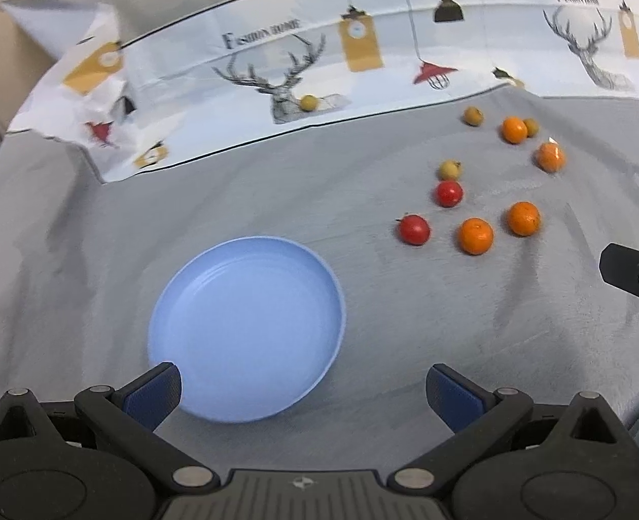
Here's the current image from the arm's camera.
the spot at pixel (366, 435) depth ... 28 centimeters
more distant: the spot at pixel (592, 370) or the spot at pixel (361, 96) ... the spot at pixel (361, 96)
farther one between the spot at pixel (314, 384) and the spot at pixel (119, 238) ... the spot at pixel (119, 238)
